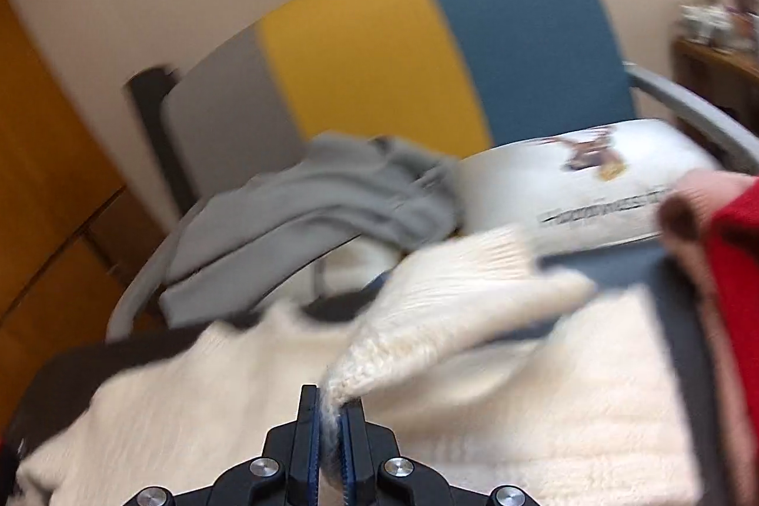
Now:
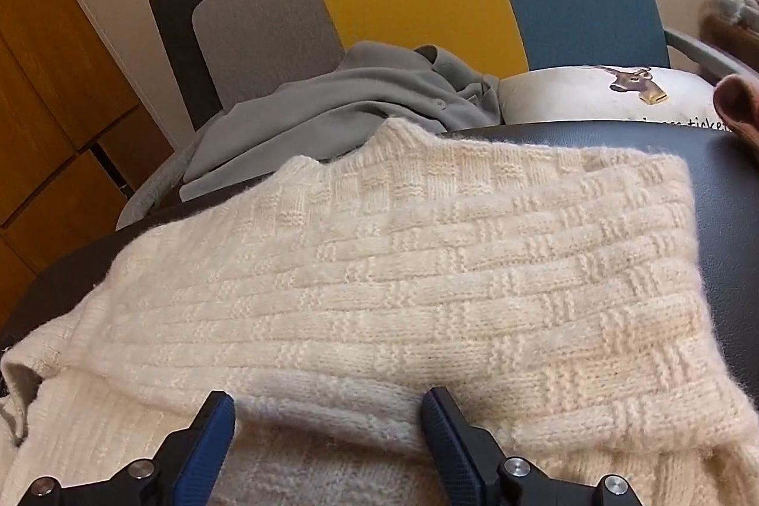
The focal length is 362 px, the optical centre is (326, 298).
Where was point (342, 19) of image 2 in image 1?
[301, 110]
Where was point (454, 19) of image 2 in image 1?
[410, 100]
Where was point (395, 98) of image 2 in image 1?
[349, 204]
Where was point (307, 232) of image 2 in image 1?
[234, 424]
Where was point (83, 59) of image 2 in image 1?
[68, 143]
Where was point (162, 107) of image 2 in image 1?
[148, 187]
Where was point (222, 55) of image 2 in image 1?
[194, 147]
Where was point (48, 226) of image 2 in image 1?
[48, 313]
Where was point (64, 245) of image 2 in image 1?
[65, 331]
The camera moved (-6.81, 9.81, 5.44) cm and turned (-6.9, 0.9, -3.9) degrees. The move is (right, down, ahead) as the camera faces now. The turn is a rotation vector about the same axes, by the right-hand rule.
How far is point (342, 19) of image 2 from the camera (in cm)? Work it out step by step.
Same point in image 1: (301, 110)
Lens distortion: too large to triangulate
Estimated depth ≈ 59.9 cm
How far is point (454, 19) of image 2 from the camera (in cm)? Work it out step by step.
Same point in image 1: (410, 100)
Lens distortion: too large to triangulate
Estimated depth ≈ 52.1 cm
